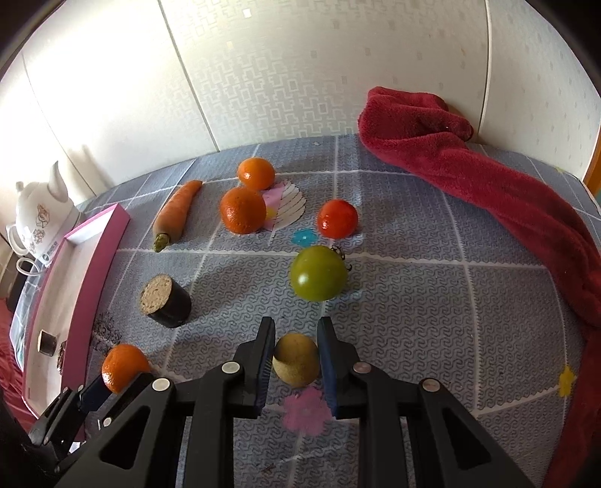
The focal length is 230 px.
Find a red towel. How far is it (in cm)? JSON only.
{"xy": [488, 195], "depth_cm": 13.4}
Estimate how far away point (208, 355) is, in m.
0.14
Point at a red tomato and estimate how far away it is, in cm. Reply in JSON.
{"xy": [337, 219], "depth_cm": 15.7}
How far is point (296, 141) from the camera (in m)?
0.27
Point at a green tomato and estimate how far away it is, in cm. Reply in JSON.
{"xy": [318, 278], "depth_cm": 12.8}
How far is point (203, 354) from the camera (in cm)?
13.9
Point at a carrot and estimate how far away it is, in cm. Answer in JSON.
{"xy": [176, 214], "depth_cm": 19.9}
